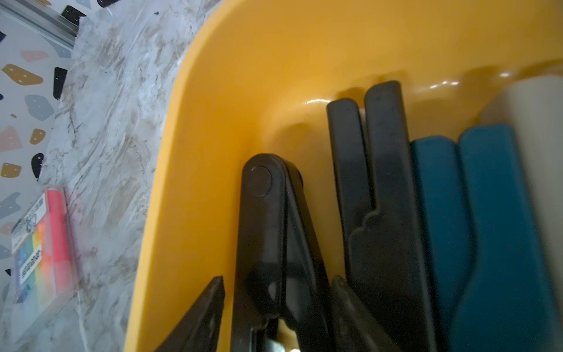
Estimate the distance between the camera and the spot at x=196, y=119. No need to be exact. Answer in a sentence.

From the lens, the spot at x=196, y=119 is about 9 cm away.

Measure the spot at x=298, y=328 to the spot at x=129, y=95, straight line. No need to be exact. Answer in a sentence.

In the real scene, the spot at x=298, y=328 and the spot at x=129, y=95 are separated by 28 cm, point to point.

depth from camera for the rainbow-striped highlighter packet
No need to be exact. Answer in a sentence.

Looking through the camera, the rainbow-striped highlighter packet is about 22 cm away.

